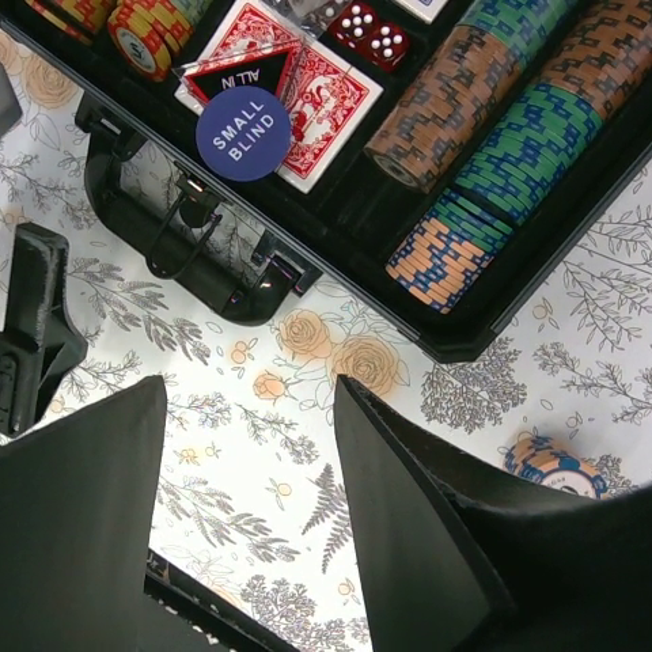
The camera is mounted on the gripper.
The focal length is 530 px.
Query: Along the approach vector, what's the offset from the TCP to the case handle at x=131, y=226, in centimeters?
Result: 15.9 centimeters along the approach axis.
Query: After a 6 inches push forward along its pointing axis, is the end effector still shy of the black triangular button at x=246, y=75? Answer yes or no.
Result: Yes
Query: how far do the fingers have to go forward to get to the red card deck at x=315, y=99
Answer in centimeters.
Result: Approx. 18.2 centimeters.
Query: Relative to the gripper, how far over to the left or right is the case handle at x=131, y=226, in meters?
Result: It's 0.068 meters to the left.
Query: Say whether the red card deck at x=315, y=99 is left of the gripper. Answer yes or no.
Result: No
